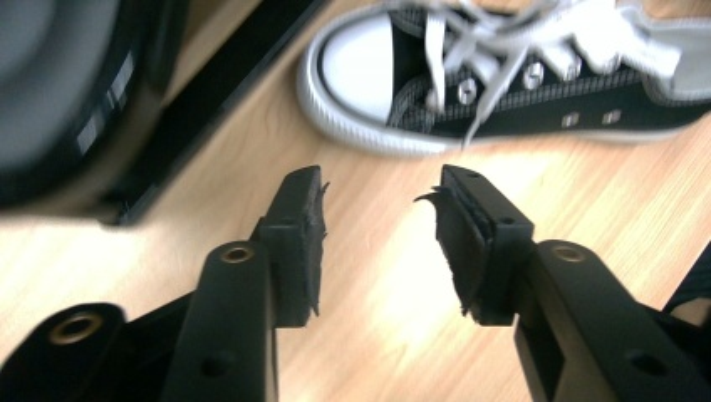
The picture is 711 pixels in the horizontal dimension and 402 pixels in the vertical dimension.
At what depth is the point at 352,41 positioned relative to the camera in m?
0.19

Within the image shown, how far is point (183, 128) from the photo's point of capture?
0.22 metres

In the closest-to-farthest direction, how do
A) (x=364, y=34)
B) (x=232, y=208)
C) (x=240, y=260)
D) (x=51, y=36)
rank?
(x=240, y=260) → (x=51, y=36) → (x=364, y=34) → (x=232, y=208)

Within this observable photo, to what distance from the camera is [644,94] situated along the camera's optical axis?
0.18 meters

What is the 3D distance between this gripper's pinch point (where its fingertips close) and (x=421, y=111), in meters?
0.10

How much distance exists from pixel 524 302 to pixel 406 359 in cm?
16.7

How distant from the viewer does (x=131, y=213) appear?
0.21 meters

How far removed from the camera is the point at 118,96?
4.89 inches

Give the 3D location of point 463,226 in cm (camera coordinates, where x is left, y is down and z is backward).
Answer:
(-2.7, 0.6, -9.2)

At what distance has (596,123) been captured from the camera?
0.20 m

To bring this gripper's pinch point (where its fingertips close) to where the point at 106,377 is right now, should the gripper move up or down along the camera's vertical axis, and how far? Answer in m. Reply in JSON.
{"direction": "down", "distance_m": 0.019}

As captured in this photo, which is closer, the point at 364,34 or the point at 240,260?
the point at 240,260

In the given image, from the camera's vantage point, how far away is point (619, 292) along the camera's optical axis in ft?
0.21

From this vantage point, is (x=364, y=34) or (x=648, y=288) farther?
(x=648, y=288)

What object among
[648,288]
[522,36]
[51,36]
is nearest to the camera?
[51,36]

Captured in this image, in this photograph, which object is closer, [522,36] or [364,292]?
[522,36]

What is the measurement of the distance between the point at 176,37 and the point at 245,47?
95 millimetres

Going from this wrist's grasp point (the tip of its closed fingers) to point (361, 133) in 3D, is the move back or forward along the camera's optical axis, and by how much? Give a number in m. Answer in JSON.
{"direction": "forward", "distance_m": 0.085}

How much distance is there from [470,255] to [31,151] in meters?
0.14

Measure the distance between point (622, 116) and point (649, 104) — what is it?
0.040ft

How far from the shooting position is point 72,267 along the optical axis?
0.21 meters

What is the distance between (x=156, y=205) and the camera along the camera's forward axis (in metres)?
0.22

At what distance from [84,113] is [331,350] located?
177 mm

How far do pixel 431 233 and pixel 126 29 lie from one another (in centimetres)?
18.6

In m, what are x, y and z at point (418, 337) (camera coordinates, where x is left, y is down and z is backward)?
(-0.039, 0.086, -0.229)

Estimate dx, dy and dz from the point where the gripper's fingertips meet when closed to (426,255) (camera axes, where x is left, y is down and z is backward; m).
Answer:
(-0.036, 0.027, -0.119)

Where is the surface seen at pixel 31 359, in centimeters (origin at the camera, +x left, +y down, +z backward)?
(4.8, 2.3, -5.3)
